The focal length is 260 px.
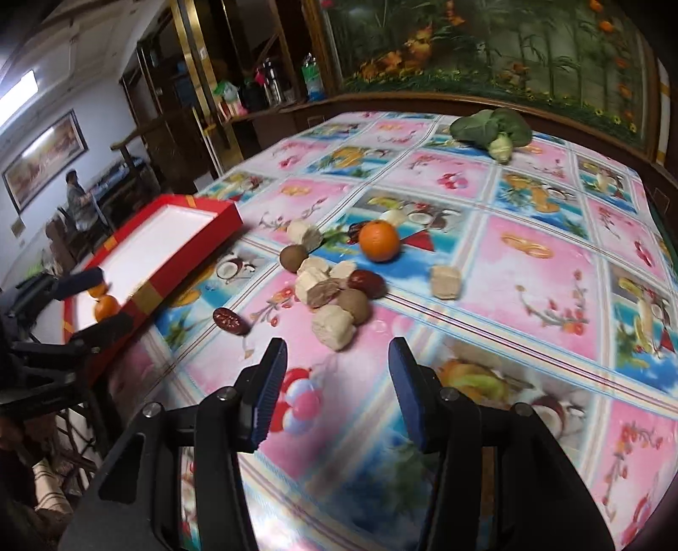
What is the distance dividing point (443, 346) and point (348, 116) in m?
0.654

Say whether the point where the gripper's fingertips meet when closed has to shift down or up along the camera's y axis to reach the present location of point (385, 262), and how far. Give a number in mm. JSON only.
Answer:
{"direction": "up", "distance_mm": 51}

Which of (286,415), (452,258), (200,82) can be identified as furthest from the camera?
(200,82)

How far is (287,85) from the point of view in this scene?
4.831 ft

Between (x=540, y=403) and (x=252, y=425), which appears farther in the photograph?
(x=540, y=403)

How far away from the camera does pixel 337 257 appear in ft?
0.749

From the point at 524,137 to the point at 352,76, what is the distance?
1.299 metres

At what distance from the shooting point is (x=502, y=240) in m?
0.202

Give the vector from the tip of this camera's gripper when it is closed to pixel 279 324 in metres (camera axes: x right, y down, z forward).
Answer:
(-0.043, -0.004, 0.059)

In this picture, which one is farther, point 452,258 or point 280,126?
point 280,126

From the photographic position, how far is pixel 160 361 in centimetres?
17.7

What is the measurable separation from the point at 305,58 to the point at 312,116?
0.390 m

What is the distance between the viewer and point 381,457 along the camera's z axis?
0.111 m

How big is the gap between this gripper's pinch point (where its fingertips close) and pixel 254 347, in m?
0.077

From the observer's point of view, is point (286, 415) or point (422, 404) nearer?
point (422, 404)

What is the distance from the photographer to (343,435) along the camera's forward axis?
0.124 meters

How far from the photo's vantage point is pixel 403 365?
0.093 m

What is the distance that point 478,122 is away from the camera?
325 mm

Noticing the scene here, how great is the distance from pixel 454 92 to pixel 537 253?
1212 millimetres

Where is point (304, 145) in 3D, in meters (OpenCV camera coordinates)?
(-0.065, -0.277, 0.486)

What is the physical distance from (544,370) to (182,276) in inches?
12.44

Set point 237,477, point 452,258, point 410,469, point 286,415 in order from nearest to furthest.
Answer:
point 237,477
point 410,469
point 286,415
point 452,258

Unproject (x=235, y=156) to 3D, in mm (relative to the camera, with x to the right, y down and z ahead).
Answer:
(-877, -1073, 1981)

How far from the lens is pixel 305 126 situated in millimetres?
1387

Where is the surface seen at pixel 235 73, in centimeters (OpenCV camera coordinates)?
(-84.2, -171.6, 155.1)

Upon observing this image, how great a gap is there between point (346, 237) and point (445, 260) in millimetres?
96

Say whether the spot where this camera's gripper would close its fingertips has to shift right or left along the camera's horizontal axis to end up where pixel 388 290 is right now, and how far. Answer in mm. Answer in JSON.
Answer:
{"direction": "right", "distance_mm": 38}
